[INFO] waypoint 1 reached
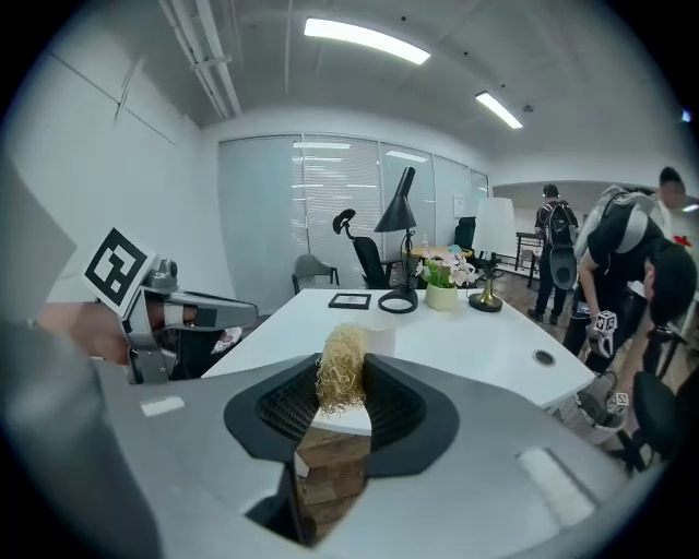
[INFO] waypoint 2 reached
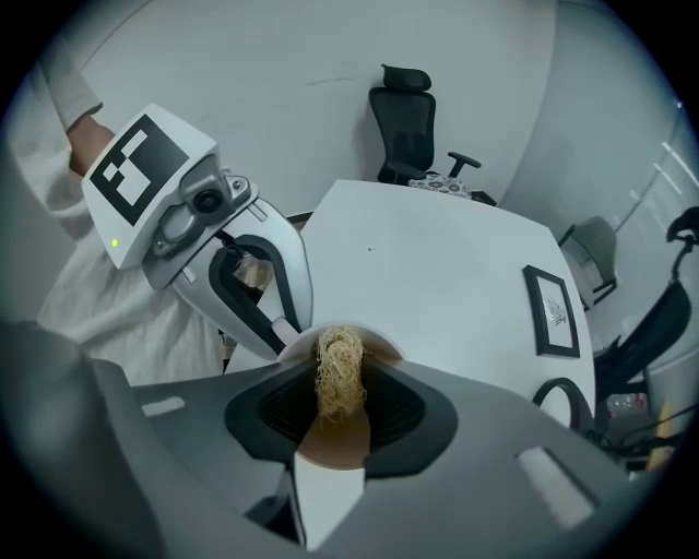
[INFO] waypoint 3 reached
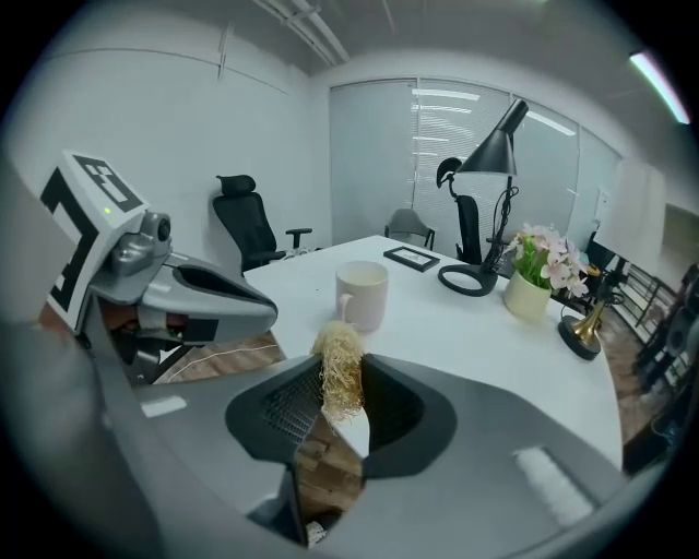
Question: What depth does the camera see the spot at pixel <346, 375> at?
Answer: 0.3ft

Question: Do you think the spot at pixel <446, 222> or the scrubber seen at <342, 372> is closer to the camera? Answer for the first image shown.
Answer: the scrubber seen at <342, 372>

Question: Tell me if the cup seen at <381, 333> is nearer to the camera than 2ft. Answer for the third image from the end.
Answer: yes

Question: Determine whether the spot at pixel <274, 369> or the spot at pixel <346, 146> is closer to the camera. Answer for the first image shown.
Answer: the spot at pixel <274, 369>

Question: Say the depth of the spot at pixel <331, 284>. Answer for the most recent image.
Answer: 1.3ft

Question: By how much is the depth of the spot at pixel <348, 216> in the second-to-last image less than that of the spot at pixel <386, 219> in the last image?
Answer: 5.7ft

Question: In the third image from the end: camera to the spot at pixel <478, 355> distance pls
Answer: 1.0ft

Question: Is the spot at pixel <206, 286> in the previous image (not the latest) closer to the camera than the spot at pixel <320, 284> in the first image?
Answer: yes

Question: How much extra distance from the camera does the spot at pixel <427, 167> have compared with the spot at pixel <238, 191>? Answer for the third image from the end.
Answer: 2.1ft

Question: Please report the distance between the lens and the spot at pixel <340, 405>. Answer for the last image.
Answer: 0.3ft

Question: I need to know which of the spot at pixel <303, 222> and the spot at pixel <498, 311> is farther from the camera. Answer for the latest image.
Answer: the spot at pixel <303, 222>

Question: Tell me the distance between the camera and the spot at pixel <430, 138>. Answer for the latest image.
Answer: 4.6ft

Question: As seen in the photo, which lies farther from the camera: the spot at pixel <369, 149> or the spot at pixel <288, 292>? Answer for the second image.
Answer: the spot at pixel <369, 149>

